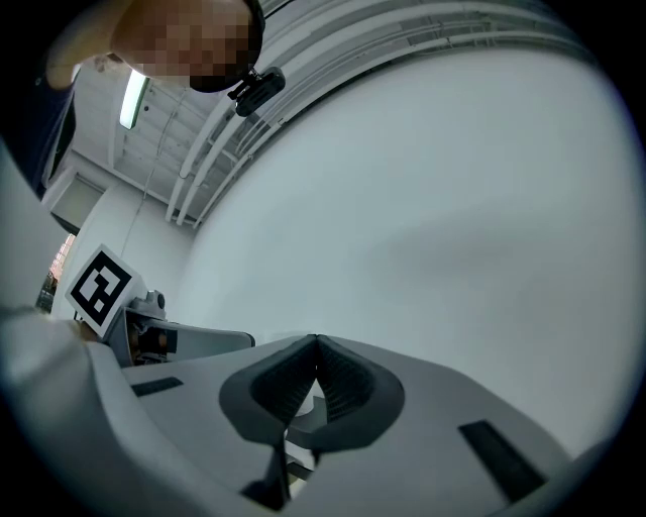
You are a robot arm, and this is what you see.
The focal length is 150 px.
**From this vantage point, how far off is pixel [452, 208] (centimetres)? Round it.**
Maybe 17 centimetres.

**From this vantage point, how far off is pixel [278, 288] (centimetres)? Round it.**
Maybe 33 centimetres.

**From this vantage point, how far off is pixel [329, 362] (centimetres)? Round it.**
Maybe 9 centimetres.

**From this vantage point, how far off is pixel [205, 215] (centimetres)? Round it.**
Maybe 163 centimetres.

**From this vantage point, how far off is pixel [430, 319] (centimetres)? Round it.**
Maybe 15 centimetres.

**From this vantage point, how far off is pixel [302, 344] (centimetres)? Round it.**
Maybe 9 centimetres.

